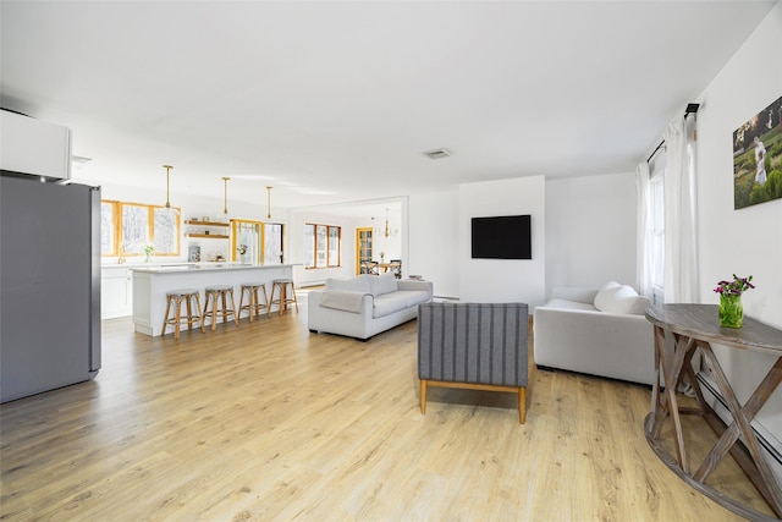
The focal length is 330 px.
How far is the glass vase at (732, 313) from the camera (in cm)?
169.8
